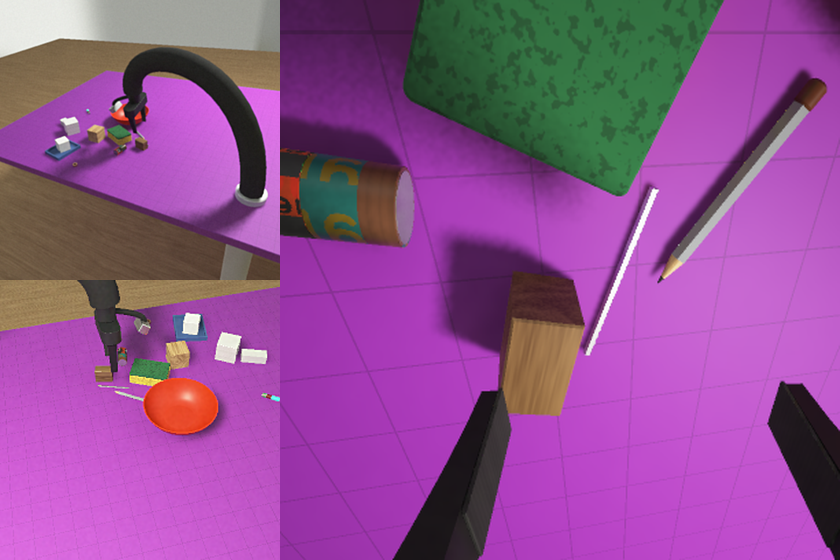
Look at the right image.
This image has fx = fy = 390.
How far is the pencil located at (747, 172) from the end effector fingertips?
0.101 m.
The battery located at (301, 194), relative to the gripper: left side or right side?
Left.
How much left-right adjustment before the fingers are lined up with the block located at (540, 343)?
Left: 0.032 m.
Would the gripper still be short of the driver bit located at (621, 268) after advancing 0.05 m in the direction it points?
Yes.
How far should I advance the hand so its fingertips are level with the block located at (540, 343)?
0.034 m.
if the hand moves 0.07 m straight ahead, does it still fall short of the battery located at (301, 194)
No.
